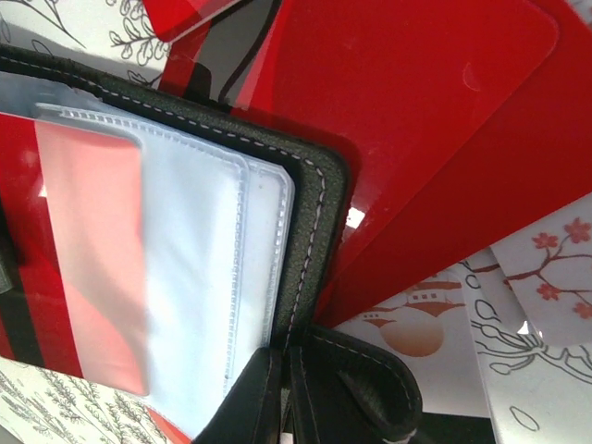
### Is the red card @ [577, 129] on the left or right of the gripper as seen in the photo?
Right

